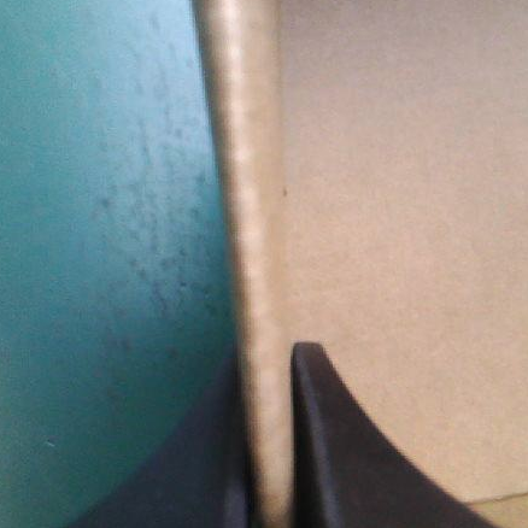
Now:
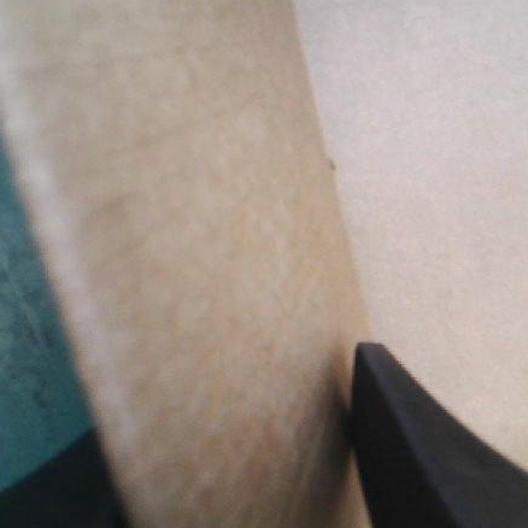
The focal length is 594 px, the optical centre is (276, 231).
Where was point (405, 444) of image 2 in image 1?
on the gripper
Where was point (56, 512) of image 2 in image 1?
on the gripper
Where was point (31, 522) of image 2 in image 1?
on the gripper
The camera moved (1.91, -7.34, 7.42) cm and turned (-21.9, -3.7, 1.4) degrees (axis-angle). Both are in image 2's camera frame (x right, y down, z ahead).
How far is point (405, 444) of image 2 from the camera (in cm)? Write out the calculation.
Same point in image 1: it moves with the camera, so can't triangulate
Depth ≈ 8.2 cm
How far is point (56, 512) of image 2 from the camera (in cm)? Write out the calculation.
Same point in image 1: it moves with the camera, so can't triangulate
Depth ≈ 6.4 cm
